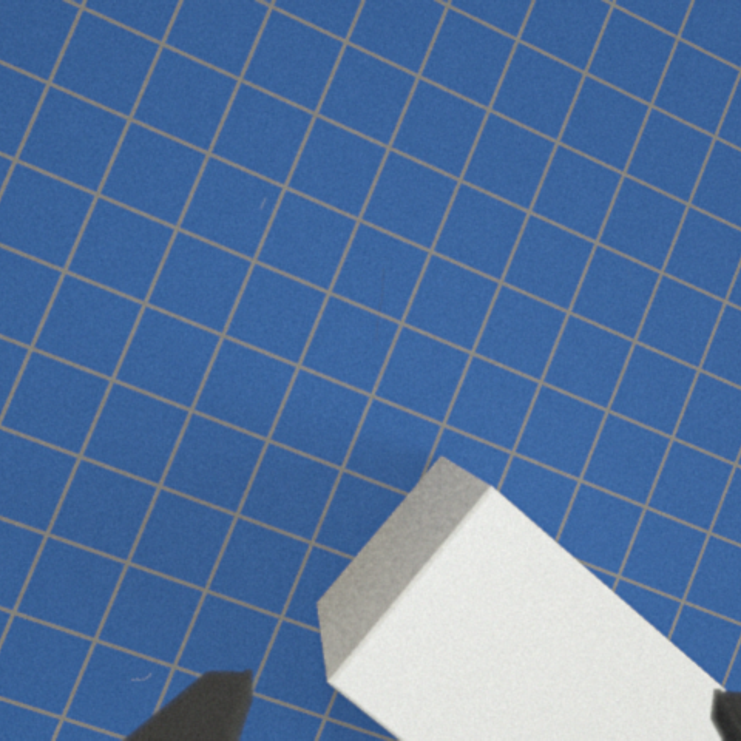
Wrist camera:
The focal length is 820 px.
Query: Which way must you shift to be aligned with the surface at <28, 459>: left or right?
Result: left
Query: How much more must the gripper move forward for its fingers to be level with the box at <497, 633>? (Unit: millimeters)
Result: approximately 59 millimeters
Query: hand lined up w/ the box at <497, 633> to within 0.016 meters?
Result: no
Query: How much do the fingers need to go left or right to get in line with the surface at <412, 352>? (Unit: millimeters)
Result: left 10 millimeters
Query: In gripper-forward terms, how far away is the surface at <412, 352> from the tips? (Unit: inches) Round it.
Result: approximately 5 inches
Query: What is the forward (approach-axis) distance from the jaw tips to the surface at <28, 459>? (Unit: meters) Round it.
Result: approximately 0.10 meters
